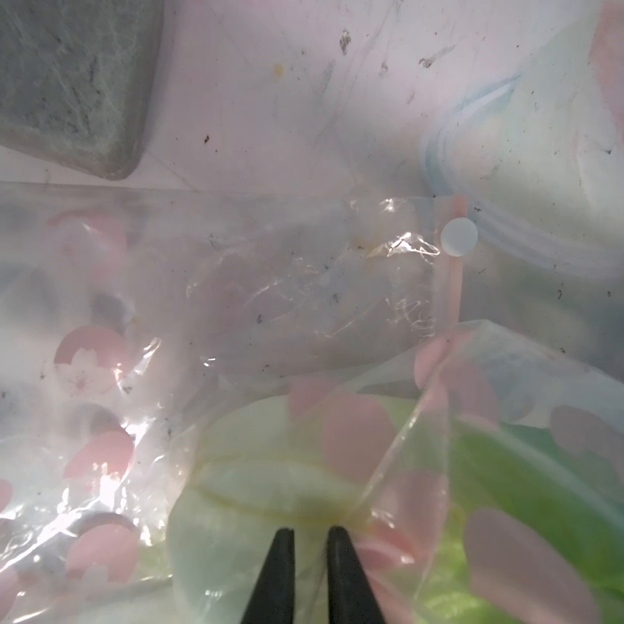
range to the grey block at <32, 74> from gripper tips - 5.6 in.
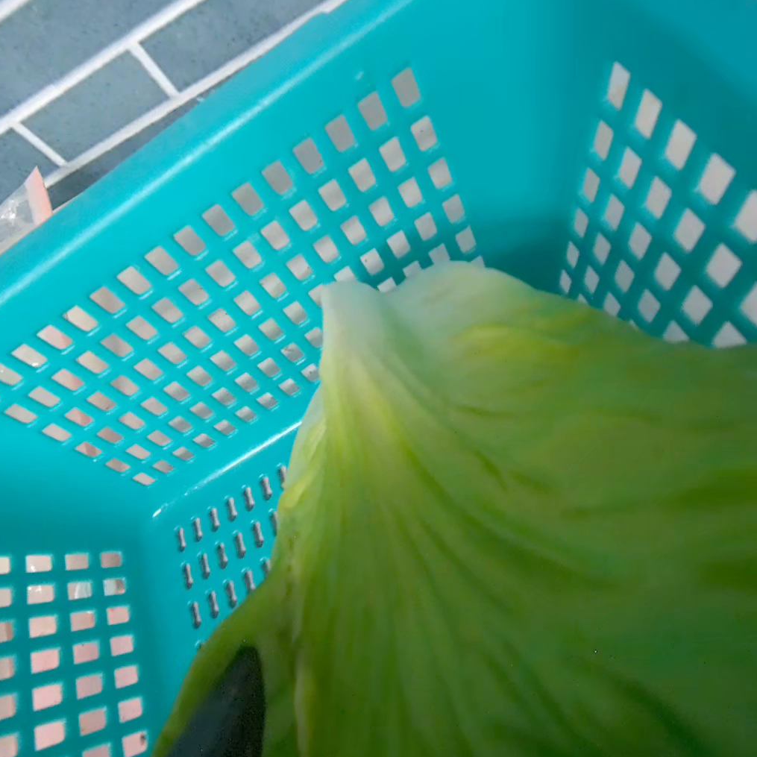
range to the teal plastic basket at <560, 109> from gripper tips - 5.3 in.
